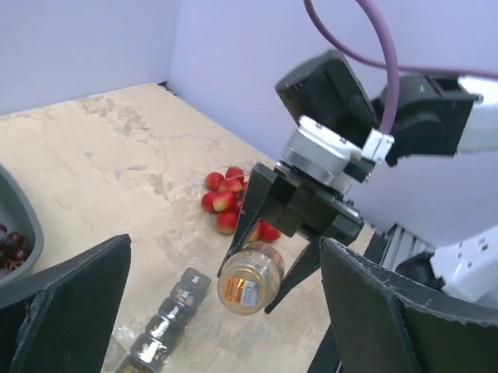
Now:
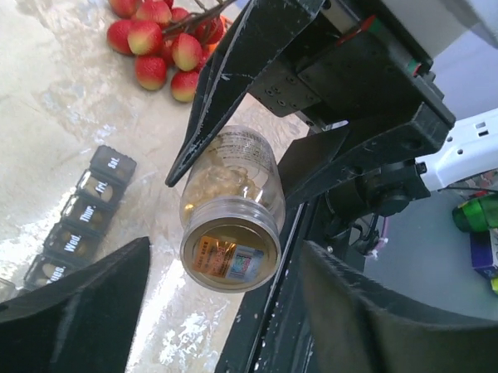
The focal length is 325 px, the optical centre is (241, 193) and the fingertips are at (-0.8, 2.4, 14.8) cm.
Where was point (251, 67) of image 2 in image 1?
[254, 206]
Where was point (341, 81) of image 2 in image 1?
[304, 212]
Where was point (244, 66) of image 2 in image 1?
[251, 206]
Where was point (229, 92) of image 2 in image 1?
[246, 219]
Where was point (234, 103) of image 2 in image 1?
[249, 225]
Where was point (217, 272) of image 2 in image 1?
[236, 299]
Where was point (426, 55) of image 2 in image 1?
[337, 192]
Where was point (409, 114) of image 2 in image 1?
[332, 221]
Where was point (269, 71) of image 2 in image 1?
[269, 209]
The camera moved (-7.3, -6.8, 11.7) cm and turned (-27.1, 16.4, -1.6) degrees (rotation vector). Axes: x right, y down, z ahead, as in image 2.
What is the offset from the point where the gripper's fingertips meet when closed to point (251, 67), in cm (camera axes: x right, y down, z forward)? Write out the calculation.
Match in image 1: (254, 206)
Lens distortion: small
Without the rotation = (254, 206) rotated by (27.1, -16.4, 1.6) degrees = (156, 38)
Disparity in x = 156 - 251 = -95 px
Pixels from centre = 156 - 241 = -85 px
Depth = (focal length * move right - pixels from centre * move ahead) / disparity = (325 * (-7.3) - (-85) * 11.7) / (-95) = (-2372.5 - (-994.5)) / (-95) = -1378 / (-95) = 14.5 cm
Right of the camera = (x - centre x) * depth / focal length = (251 - 241) * 14.5 / 325 = 0.4 cm
Down from the camera = (y - centre y) * depth / focal length = (67 - 193) * 14.5 / 325 = -5.6 cm
Offset = (right, down, depth) - fingertips = (0.4, -5.6, 14.5) - (-0.8, 2.4, 14.8) = (1.2, -8.0, -0.3) cm
Between the fingers? no
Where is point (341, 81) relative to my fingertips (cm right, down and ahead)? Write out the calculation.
Match in image 1: (304, 212)
Lens distortion: small
Without the rotation = (304, 212) rotated by (27.1, -16.4, 1.6) degrees = (211, 50)
Disparity in x = 211 - 341 = -130 px
Pixels from centre = 211 - 241 = -30 px
Depth = (focal length * move right - pixels from centre * move ahead) / disparity = (325 * (-7.3) - (-30) * 11.7) / (-130) = (-2372.5 - (-351)) / (-130) = -2021.5 / (-130) = 15.6 cm
Right of the camera = (x - centre x) * depth / focal length = (341 - 241) * 15.6 / 325 = 4.8 cm
Down from the camera = (y - centre y) * depth / focal length = (81 - 193) * 15.6 / 325 = -5.4 cm
Offset = (right, down, depth) - fingertips = (4.8, -5.4, 15.6) - (-0.8, 2.4, 14.8) = (5.6, -7.8, 0.8) cm
Between the fingers? no
